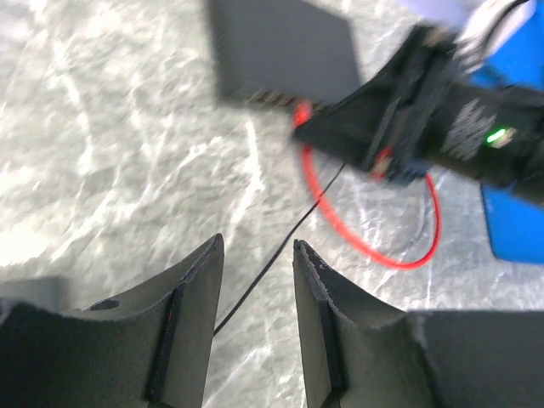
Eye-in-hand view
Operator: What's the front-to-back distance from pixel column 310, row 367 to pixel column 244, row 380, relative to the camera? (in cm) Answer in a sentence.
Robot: Pixel column 244, row 380 is farther by 14.8 centimeters.
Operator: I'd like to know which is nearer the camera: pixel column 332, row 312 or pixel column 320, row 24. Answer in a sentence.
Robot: Pixel column 332, row 312 is closer to the camera.
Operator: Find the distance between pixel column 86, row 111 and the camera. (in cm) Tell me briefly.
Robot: Maybe 20.8 centimeters.
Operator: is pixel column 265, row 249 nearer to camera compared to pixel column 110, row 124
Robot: no
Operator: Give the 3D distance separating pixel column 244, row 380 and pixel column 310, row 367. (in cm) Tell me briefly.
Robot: Around 17.2 centimeters.
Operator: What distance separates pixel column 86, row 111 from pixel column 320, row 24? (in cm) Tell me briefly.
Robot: Straight line: 21.3 centimeters.
